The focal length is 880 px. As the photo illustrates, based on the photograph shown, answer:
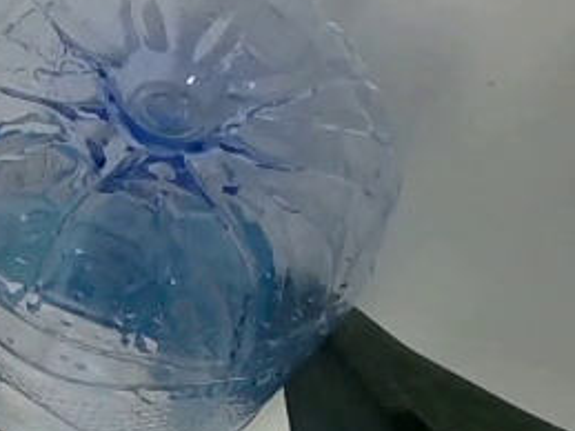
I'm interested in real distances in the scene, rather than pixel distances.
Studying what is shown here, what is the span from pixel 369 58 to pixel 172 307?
80mm

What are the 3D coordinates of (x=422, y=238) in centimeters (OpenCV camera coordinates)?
(2.8, 0.5, 19.6)

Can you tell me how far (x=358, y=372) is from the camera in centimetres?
10.5

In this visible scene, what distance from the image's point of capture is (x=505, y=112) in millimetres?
174

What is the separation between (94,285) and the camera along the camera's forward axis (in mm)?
111

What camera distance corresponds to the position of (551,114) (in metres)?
0.171

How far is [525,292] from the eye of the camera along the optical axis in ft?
0.644

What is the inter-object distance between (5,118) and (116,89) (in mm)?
16

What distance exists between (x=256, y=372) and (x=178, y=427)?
0.044 ft

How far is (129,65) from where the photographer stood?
122 millimetres

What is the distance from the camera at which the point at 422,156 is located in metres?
0.184

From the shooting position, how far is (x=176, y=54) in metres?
0.125

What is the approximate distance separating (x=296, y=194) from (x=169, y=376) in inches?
1.24

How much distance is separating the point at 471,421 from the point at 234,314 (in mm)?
39

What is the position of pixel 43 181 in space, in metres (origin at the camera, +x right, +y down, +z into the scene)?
(-0.032, -0.005, 0.114)

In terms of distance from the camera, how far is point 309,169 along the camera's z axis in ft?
0.424

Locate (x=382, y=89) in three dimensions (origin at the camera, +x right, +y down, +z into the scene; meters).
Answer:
(0.018, -0.025, 0.178)

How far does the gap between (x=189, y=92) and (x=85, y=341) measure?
38 mm
